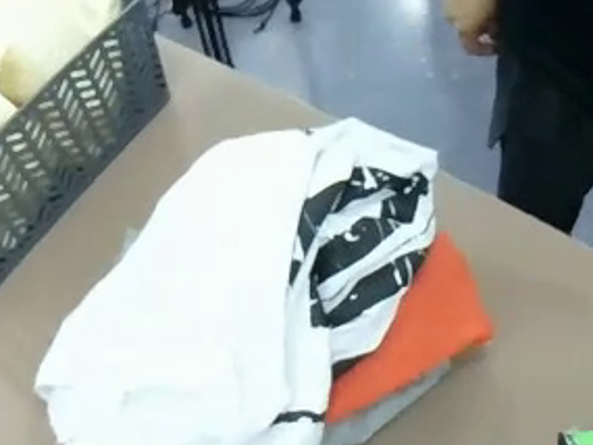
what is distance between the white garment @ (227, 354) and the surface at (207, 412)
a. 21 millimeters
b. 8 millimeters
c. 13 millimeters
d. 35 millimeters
d.
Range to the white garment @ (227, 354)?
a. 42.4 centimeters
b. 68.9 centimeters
a.
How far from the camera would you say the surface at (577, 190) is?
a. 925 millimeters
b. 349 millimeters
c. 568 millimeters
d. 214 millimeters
a.
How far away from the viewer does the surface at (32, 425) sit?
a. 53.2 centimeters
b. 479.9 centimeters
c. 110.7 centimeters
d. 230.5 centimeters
a.
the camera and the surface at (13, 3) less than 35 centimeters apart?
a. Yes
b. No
b.
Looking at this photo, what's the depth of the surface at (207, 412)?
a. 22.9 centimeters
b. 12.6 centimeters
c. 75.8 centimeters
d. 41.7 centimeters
d.
